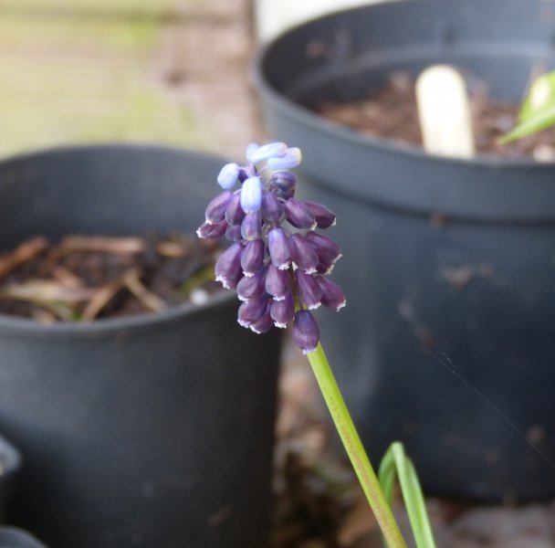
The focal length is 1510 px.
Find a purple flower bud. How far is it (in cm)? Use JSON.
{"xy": [305, 331], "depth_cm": 24.0}
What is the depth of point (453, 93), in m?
0.476
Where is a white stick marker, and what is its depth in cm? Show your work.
Pixel: (445, 112)
Opposite edges: (434, 65), (455, 156)
Size in pixels = √((455 − 434)² + (156 − 65)²) = 93 px
True size ≈ 2.9 cm
Distance = focal length × true size ÷ size in pixels = 1510 × 2.9 ÷ 93 = 47.1 cm
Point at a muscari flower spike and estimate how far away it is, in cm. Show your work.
Pixel: (273, 245)
Opposite edges: (247, 146), (304, 353)
Size in pixels = √((304 − 247)² + (353 − 146)²) = 215 px
True size ≈ 3.4 cm
Distance = focal length × true size ÷ size in pixels = 1510 × 3.4 ÷ 215 = 23.9 cm
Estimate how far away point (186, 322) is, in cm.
38.2
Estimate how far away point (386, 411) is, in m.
0.504
